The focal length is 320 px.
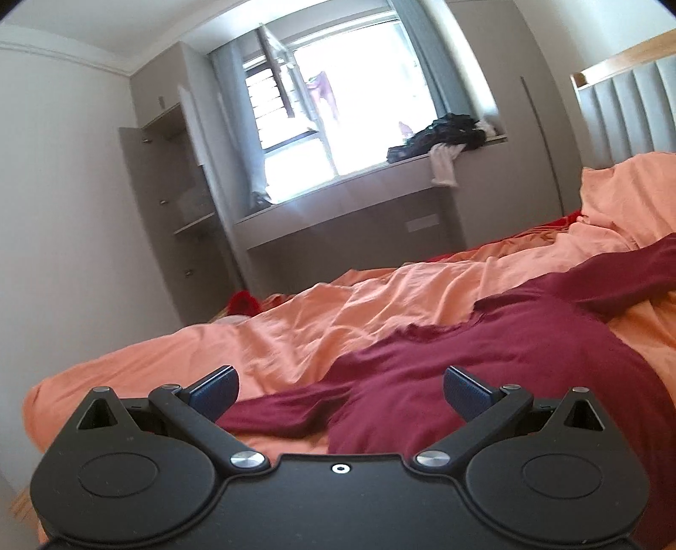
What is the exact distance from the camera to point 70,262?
121.4 centimetres

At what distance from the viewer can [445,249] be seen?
2365 millimetres

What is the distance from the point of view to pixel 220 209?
6.002 feet

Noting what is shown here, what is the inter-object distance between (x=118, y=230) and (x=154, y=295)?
47.6cm

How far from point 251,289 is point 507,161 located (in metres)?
1.796

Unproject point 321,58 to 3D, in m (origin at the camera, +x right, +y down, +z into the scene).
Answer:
(-0.153, -1.953, 2.378)

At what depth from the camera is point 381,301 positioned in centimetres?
73.2

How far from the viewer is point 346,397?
433 mm

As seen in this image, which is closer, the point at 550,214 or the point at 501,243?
the point at 501,243

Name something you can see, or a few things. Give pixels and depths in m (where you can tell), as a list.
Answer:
- window bench [377,186]
- open wardrobe [167,202]: 2.072 m
- rumpled orange duvet [337,305]

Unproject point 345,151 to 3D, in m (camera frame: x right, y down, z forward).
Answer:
(0.059, -1.041, 2.550)

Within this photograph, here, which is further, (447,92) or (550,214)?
(447,92)

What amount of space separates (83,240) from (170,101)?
3.894ft

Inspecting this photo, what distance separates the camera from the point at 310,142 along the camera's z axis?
247.6cm

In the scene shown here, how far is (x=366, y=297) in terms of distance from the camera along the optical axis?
0.771 metres

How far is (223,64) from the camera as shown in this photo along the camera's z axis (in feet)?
6.930

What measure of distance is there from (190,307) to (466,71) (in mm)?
2575

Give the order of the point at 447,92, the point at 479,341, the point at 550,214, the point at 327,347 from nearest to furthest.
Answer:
the point at 479,341 < the point at 327,347 < the point at 550,214 < the point at 447,92
